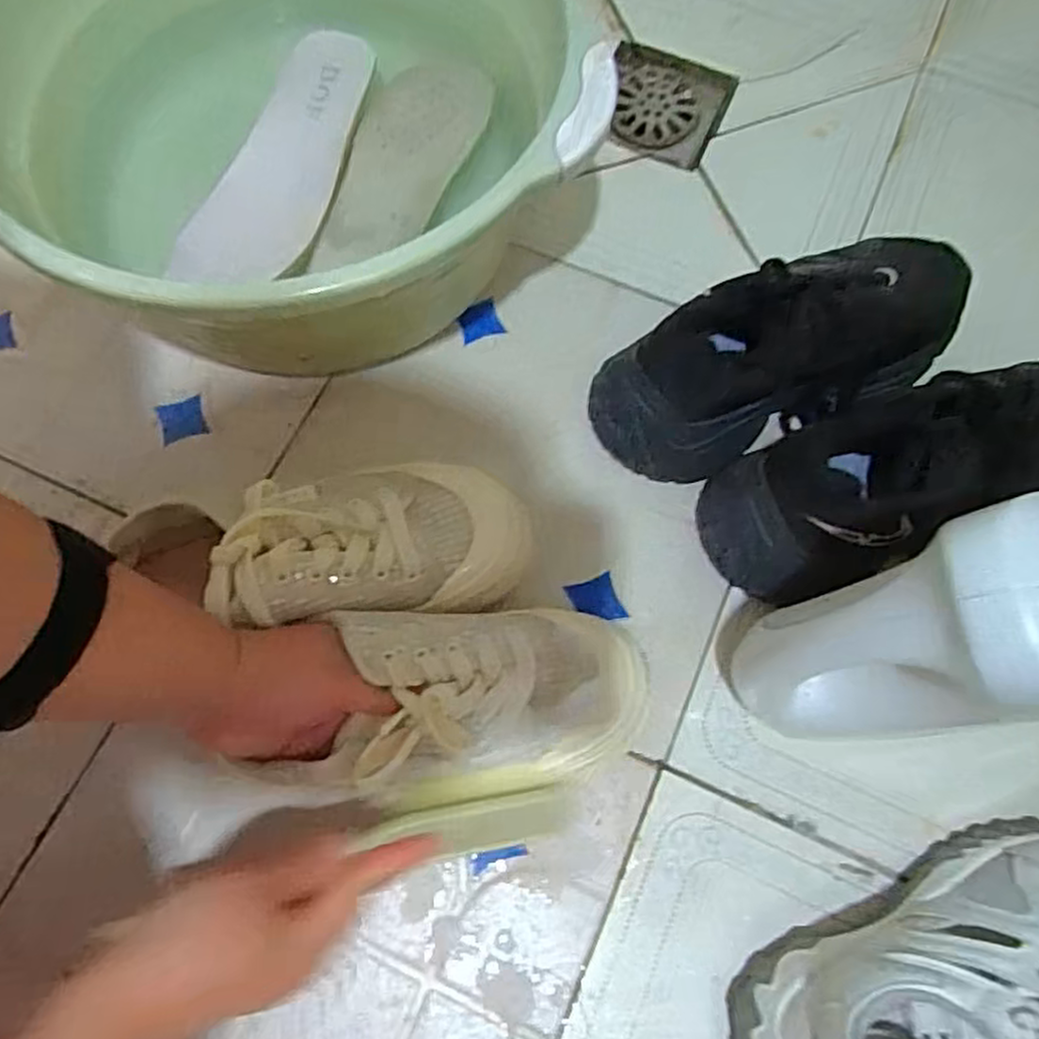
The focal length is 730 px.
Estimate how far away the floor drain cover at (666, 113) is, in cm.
61.2
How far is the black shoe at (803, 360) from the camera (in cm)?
46.5
